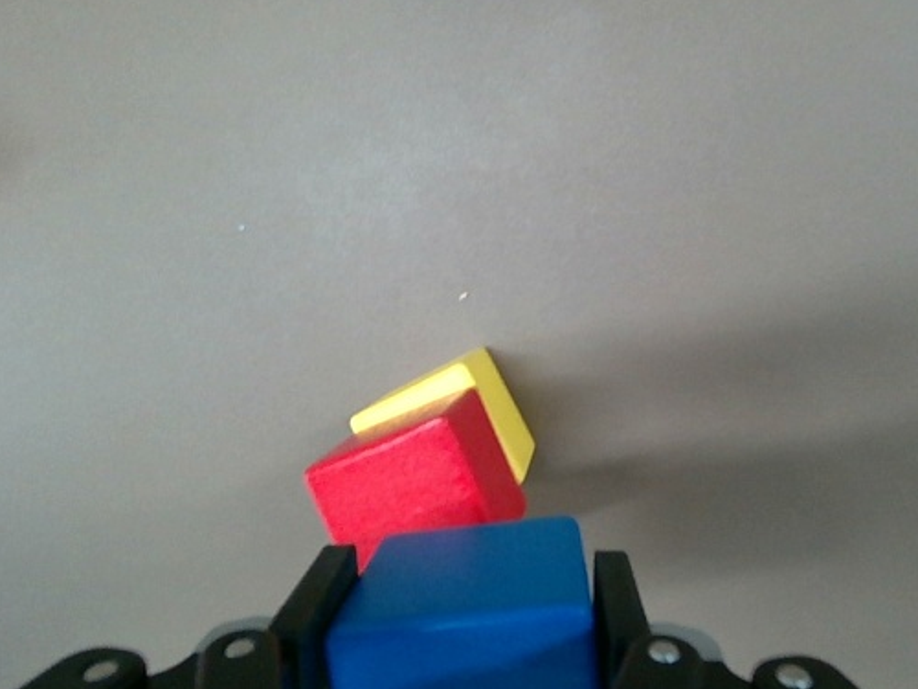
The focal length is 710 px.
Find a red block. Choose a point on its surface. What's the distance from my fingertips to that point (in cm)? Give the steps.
Where the fingertips would meet: at (479, 588), depth ~ 16.4 cm
Red block: at (434, 469), depth ~ 20.7 cm
Ahead = object depth - fingertip depth = 20.7 - 16.4 = 4.3 cm
Right of the fingertips ~ -1.6 cm
Down from the fingertips ~ -1.9 cm
Distance = sqrt(ahead**2 + right**2 + down**2) = sqrt(4.3**2 + (-1.6)**2 + (-1.9)**2) = 5.0 cm
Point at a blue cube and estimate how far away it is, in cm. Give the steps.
Position in the image: (458, 643)
Edges: (330, 665), (591, 638)
Size in pixels = sqrt((591 - 330)**2 + (665 - 638)**2) = 262 px
Physical size ~ 4.7 cm
Depth = focal length * physical size / size in pixels = 710 * 4.7 / 262 = 12.7 cm
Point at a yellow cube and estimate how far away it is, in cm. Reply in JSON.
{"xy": [474, 372], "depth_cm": 27.6}
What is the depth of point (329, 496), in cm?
21.3
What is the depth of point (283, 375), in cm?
31.4
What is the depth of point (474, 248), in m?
0.299
